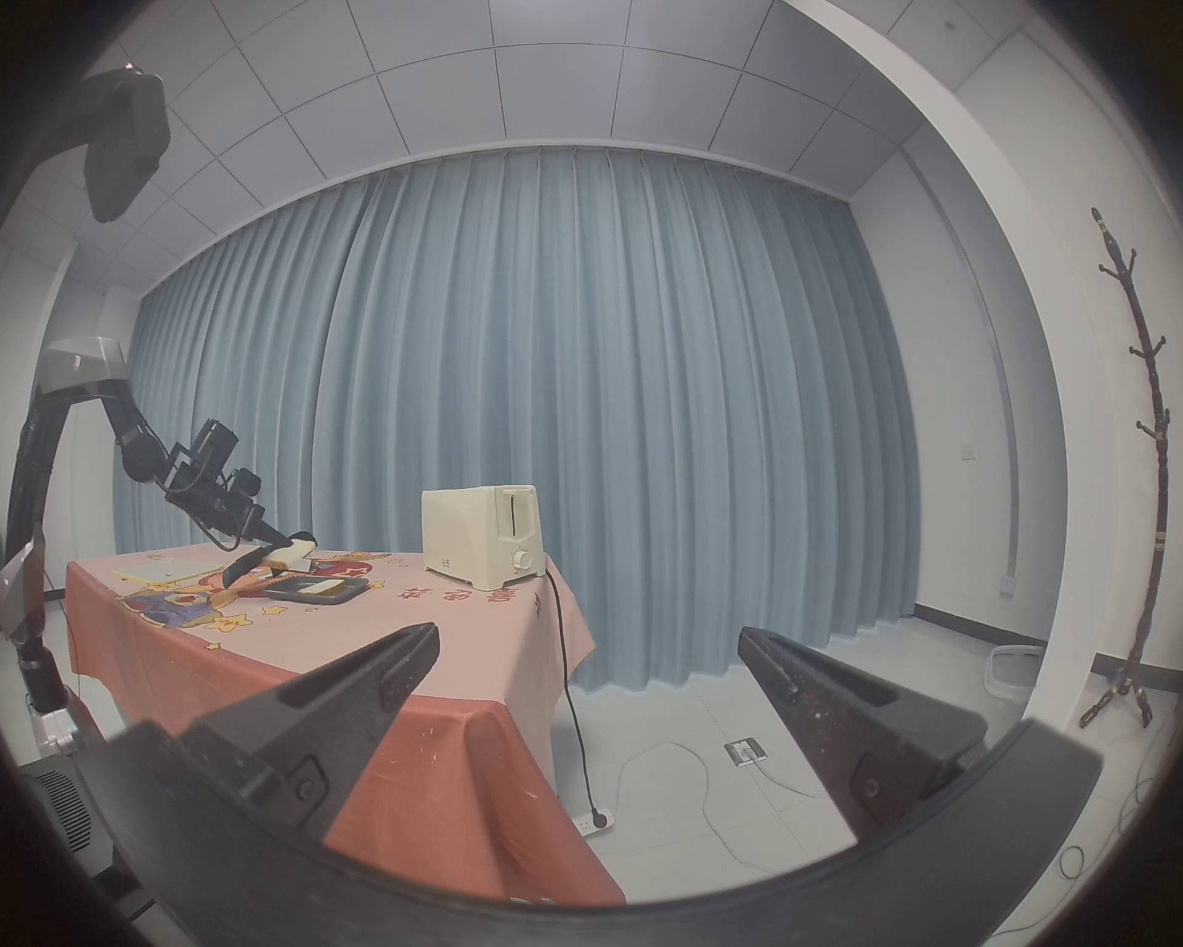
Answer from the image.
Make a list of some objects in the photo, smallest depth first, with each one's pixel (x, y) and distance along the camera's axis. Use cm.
cream toaster: [487, 537], 46.5 cm
blue curtain: [693, 367], 133.9 cm

